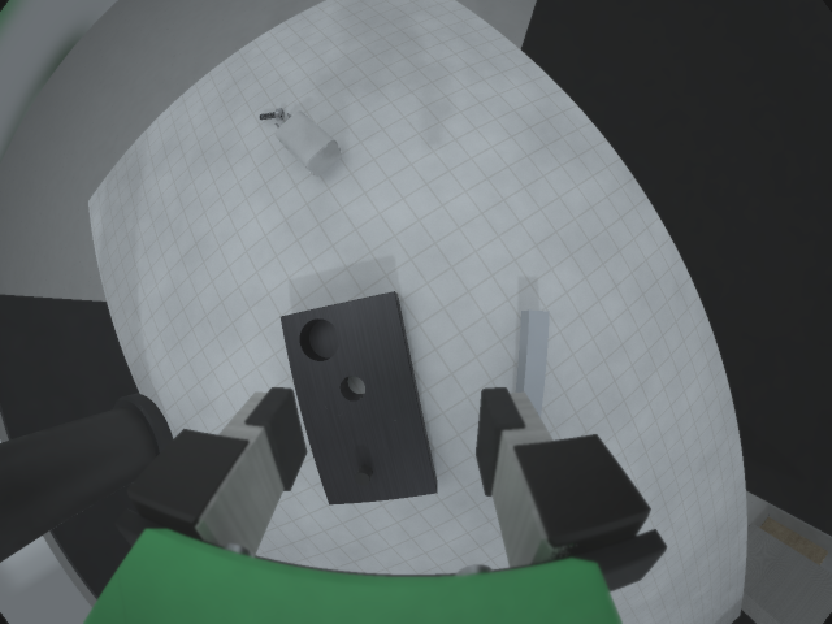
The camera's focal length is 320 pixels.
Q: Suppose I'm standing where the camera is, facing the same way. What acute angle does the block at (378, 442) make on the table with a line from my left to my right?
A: 78 degrees
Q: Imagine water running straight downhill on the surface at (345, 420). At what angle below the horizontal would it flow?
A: 0 degrees
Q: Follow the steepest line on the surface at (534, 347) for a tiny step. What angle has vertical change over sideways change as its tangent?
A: 1 degree
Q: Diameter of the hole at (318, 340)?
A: 0.028 m
